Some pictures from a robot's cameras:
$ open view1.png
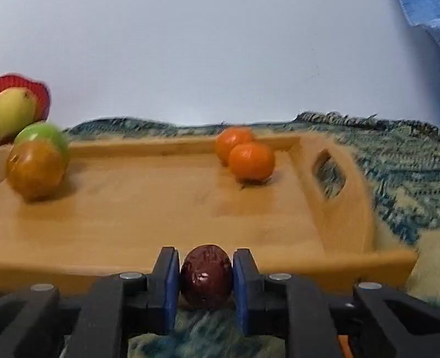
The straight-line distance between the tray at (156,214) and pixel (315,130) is 15 in.
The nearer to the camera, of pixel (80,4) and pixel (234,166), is pixel (234,166).
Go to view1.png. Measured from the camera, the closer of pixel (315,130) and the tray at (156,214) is the tray at (156,214).
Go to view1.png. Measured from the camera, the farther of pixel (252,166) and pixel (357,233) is pixel (252,166).
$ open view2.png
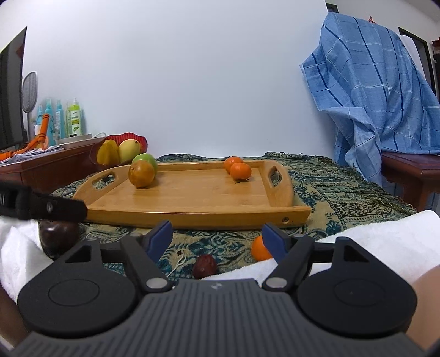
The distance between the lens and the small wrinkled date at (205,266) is 7 in.
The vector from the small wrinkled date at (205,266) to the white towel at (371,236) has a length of 7 in.
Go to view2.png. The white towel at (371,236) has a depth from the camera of 7 in.
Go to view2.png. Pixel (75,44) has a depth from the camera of 30 in.
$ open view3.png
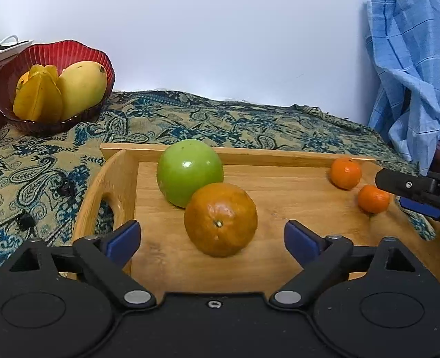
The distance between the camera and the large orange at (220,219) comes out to 7 in.
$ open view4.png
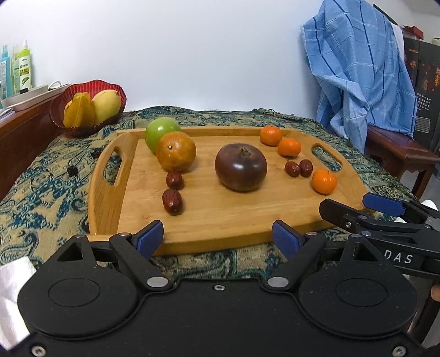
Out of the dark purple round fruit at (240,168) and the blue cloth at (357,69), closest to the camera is the dark purple round fruit.
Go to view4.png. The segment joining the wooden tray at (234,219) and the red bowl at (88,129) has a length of 16 in.
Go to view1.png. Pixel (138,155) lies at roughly 17 in from the camera.
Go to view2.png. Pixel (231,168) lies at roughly 15 in from the camera.
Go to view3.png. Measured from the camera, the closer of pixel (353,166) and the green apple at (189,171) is the green apple at (189,171).
